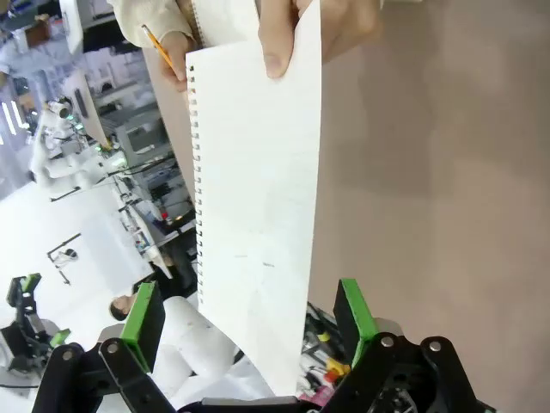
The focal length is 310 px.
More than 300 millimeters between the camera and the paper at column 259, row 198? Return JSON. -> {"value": false}
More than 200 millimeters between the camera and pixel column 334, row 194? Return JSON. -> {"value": true}
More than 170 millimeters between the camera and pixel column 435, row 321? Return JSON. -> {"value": true}
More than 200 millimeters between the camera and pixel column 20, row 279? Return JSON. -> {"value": true}
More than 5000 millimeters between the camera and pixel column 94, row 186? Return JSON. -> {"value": false}
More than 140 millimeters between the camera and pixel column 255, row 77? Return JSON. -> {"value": true}
